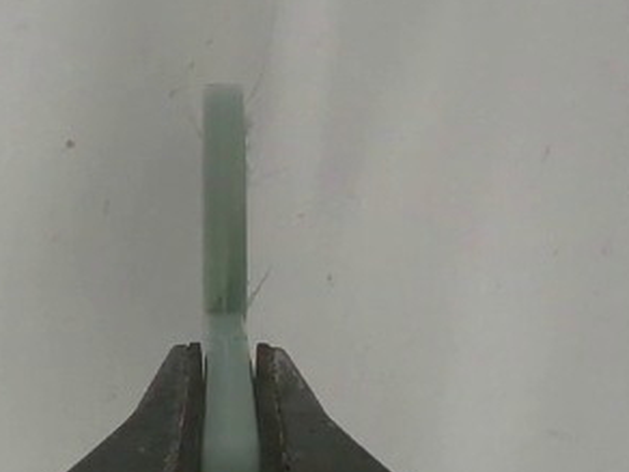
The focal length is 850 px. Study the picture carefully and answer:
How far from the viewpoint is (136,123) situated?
0.410 m

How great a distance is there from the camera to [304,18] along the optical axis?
41.5cm

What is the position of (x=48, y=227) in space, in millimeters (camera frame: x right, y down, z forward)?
(-131, -5, 403)

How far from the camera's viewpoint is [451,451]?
38.4 centimetres

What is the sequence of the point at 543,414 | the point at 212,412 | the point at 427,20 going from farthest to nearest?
the point at 427,20
the point at 543,414
the point at 212,412

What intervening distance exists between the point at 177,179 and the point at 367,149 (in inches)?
3.61

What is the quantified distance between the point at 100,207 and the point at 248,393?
303 mm

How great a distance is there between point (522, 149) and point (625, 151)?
4.6 centimetres

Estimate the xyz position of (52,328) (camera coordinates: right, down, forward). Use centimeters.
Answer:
(-12.7, 4.4, 39.6)

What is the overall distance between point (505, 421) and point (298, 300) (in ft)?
0.354

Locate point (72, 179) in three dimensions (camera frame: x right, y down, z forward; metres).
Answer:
(-0.120, -0.028, 0.406)

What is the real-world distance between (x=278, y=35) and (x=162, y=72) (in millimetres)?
60

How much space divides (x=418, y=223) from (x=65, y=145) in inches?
6.91

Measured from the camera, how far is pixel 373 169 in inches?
15.87

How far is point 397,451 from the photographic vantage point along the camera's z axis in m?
0.384

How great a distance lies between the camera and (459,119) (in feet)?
1.331

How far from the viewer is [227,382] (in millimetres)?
121

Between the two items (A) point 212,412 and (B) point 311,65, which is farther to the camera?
(B) point 311,65

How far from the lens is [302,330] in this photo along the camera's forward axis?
39.3 centimetres

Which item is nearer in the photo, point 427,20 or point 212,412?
point 212,412

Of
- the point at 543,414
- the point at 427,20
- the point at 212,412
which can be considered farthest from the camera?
the point at 427,20

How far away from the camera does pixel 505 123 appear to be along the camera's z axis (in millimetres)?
405
